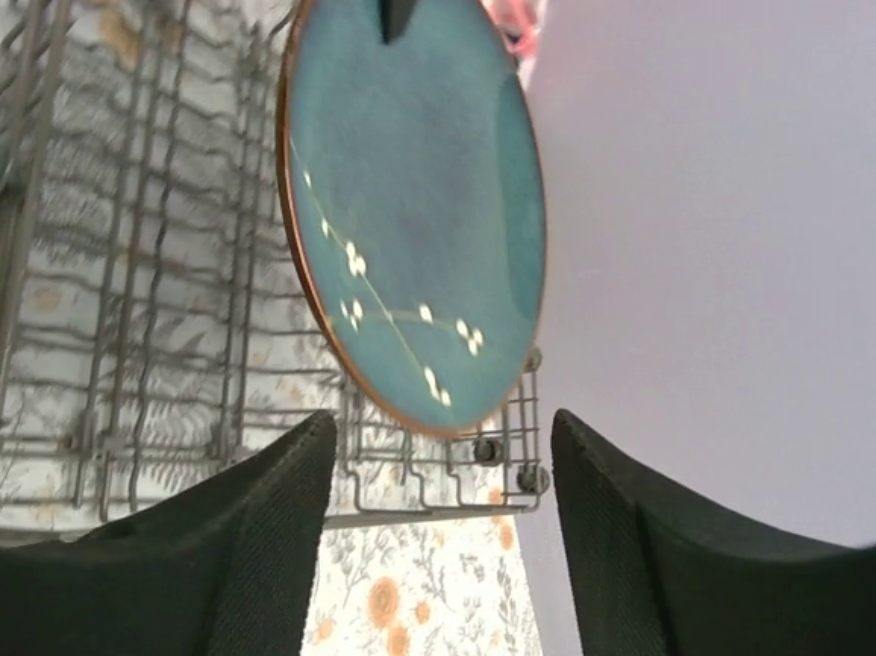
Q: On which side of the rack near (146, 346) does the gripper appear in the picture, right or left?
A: Right
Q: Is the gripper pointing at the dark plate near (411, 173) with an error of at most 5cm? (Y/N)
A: Y
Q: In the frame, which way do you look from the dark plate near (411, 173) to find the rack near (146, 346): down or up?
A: Down
